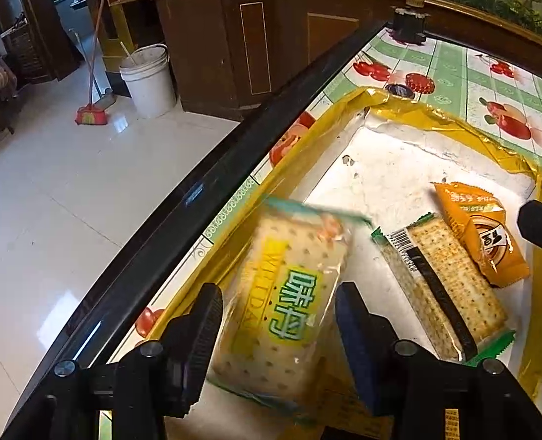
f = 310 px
Comparing how far the spot at 417,304 and the spot at 108,150 are from the camera, the nearer is the spot at 417,304.
Comparing how far the spot at 246,383 and the spot at 495,122 are from the camera, the nearer is the spot at 246,383.
Comparing how far the spot at 403,266 and the spot at 486,362 are from the camera, the nearer is the spot at 486,362.
